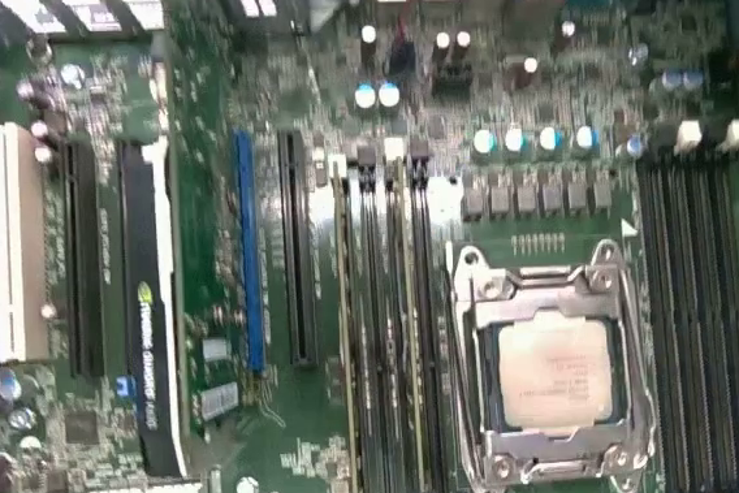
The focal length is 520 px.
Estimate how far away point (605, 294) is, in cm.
20.3
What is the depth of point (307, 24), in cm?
20.4
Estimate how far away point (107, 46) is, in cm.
20.2
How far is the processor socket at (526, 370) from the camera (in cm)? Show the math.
Real span: about 7.5 cm
Opposite edges: (453, 378), (641, 360)
Span in pixels = sqrt((641 - 453)^2 + (378 - 360)^2) = 189 px
Depth = focal length * real span / span in pixels = 520 * 7.5 / 189 = 20.6 cm
